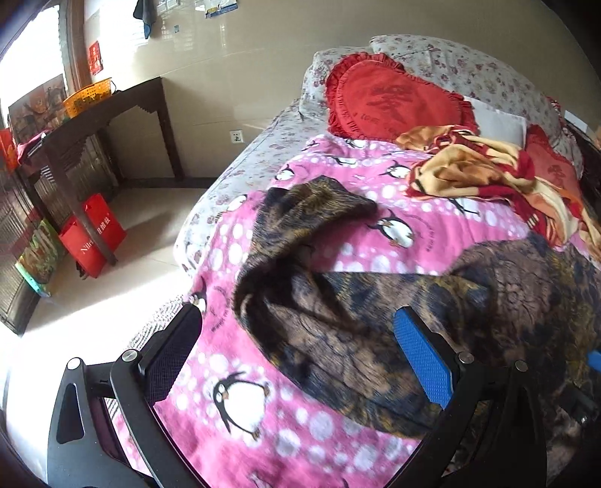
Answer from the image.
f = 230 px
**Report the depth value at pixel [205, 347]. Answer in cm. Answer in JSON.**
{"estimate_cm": 18.1}

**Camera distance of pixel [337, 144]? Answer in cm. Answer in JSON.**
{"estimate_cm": 48.3}

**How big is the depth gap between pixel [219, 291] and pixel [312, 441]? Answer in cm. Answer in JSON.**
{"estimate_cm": 11.0}

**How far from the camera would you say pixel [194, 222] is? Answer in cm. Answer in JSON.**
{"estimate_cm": 36.7}

